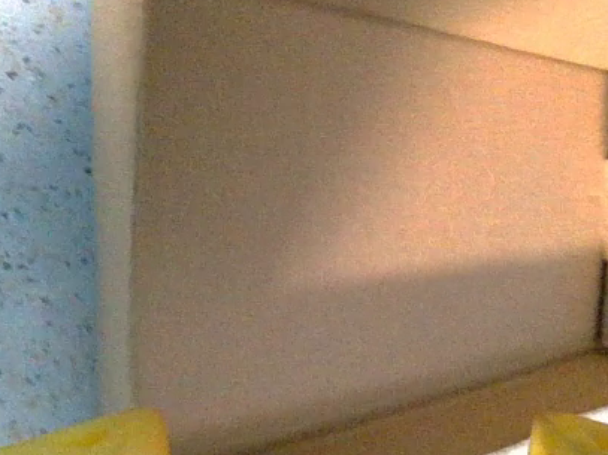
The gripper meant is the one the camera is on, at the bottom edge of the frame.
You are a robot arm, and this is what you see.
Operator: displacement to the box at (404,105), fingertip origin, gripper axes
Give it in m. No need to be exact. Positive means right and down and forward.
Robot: 0.02, -0.01, 0.17
